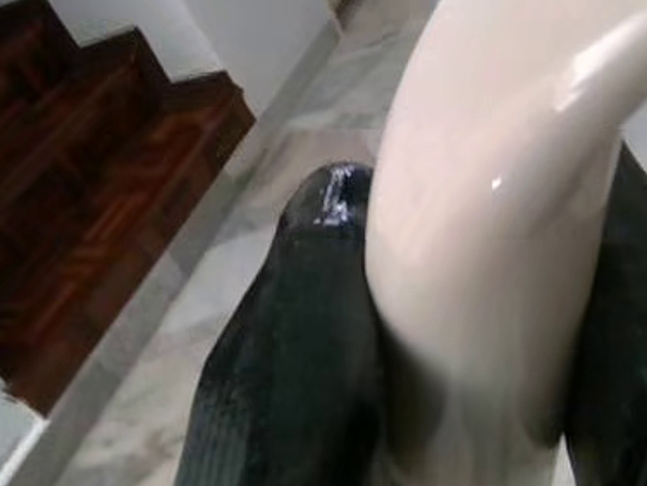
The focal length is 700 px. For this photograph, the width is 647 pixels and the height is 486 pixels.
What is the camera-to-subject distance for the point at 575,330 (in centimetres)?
6.4

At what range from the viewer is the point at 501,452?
7.2 centimetres

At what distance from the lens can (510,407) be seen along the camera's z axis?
2.63 inches

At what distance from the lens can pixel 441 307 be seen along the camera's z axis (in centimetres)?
6.0

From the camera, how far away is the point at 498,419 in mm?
68

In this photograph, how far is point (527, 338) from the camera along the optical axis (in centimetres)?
6.1

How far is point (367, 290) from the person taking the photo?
67mm

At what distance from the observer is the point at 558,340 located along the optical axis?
6.2 centimetres

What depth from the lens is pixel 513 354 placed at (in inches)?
2.42
